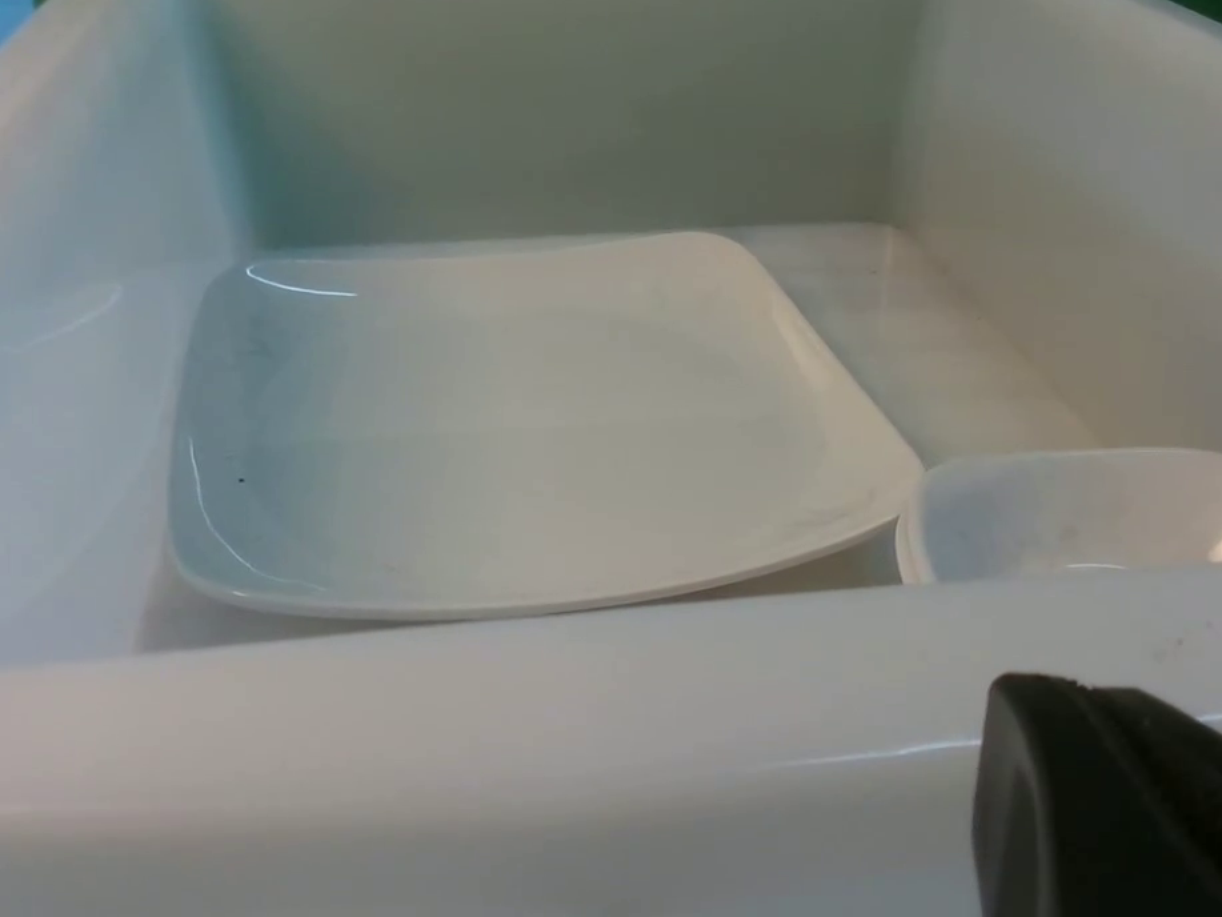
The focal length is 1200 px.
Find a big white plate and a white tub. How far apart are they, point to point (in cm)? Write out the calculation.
Big white plate: pixel (531, 432), depth ~ 43.8 cm
White tub: pixel (1117, 239), depth ~ 44.0 cm
Gap across the image ~ 22.5 cm
Depth gap = 44.0 - 43.8 = 0.2 cm
Distance = sqrt(gap across the image**2 + depth gap**2) = sqrt(22.5**2 + 0.2**2) = 22.5 cm
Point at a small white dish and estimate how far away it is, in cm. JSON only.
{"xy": [1017, 515], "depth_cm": 35.7}
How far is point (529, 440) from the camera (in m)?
0.432
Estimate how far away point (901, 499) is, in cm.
37.4
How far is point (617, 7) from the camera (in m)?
0.543
